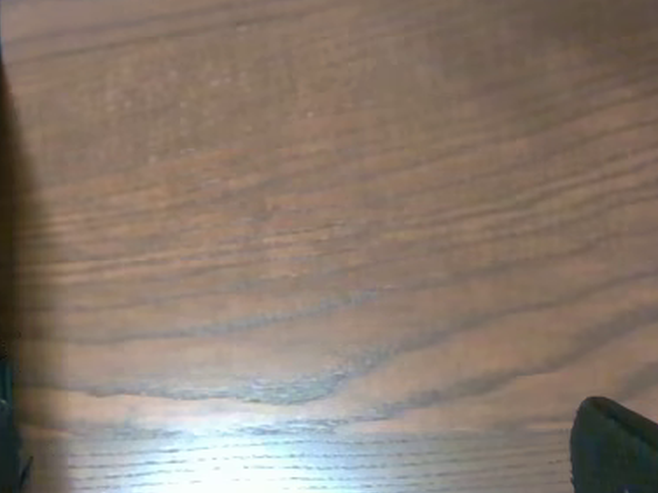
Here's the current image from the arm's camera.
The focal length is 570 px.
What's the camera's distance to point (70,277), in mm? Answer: Somewhere near 281 mm.
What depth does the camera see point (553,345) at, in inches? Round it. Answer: Looks like 9 in.
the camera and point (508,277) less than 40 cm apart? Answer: yes
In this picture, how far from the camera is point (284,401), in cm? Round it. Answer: Estimated at 26 cm.
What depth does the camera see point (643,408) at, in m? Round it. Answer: It's roughly 0.23 m from the lens.
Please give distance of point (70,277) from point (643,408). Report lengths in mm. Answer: Around 262 mm.
